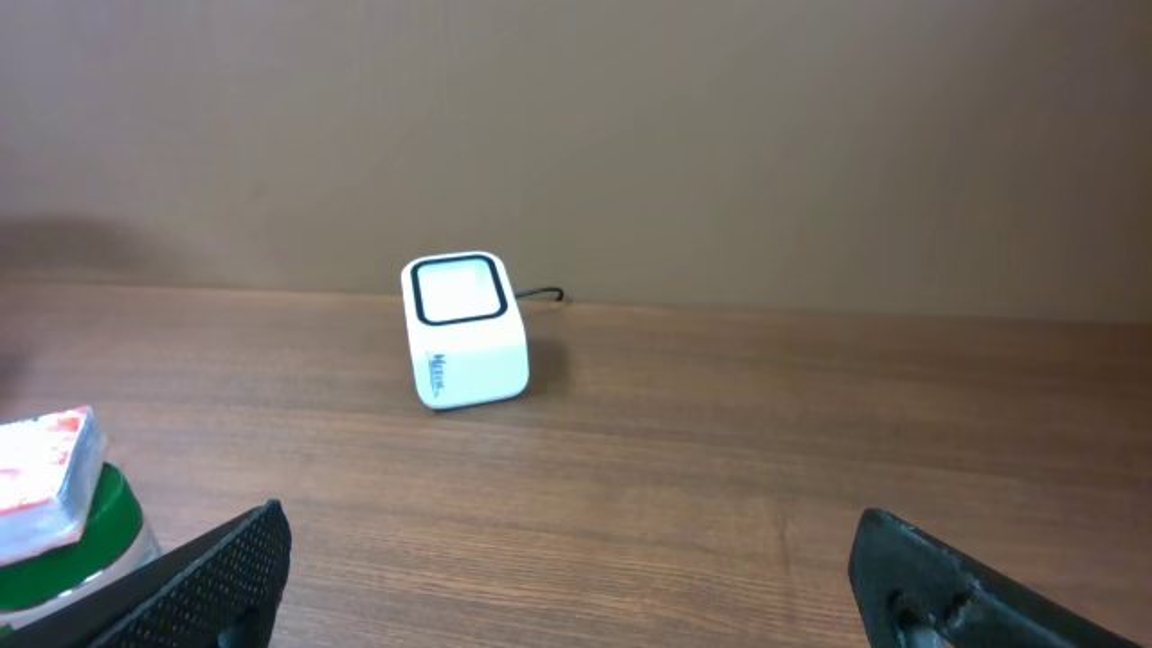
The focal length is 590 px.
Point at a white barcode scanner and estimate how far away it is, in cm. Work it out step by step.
Pixel: (461, 314)
Edge pixels: (409, 336), (520, 320)
Size in pixels = √((520 - 409)² + (336 - 320)²) = 112 px
Actual size ≈ 8.5 cm
Distance from the camera = focal length × actual size / size in pixels = 590 × 8.5 / 112 = 44.8 cm
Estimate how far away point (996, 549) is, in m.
0.325
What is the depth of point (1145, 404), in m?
0.448
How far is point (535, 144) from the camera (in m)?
0.577
